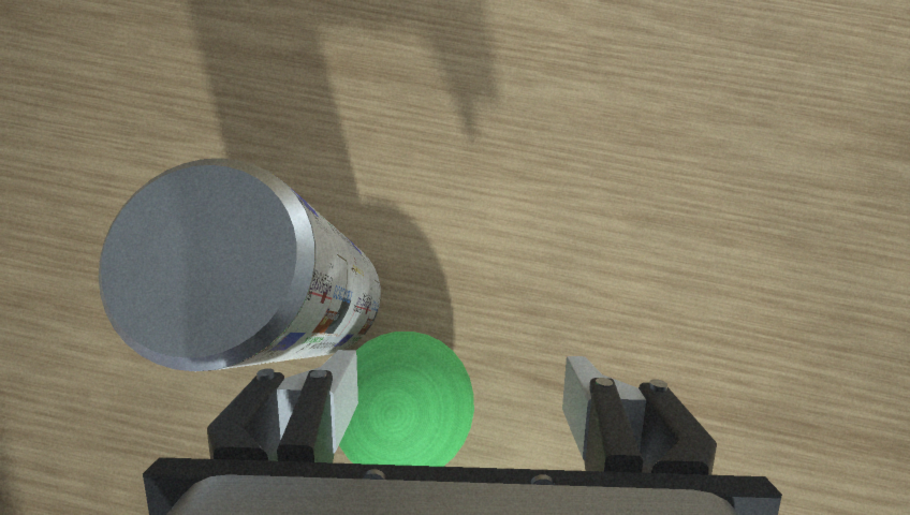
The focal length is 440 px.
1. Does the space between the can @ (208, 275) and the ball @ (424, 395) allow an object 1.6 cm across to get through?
Nope.
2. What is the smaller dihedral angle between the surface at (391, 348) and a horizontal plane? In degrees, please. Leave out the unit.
52
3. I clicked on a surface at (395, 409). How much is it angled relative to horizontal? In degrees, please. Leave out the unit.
6
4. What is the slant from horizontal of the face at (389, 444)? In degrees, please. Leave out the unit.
23
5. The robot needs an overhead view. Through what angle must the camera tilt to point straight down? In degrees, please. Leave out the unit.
10
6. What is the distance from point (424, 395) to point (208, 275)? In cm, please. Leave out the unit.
9.3
